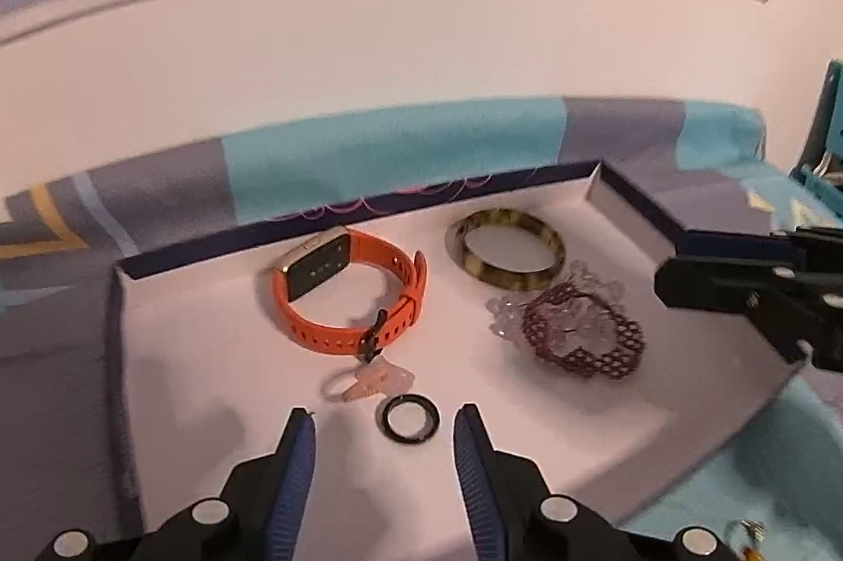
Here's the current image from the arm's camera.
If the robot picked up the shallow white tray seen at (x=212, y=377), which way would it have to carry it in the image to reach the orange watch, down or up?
up

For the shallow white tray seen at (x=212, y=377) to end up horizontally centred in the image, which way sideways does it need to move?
right

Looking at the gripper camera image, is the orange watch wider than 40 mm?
Yes.

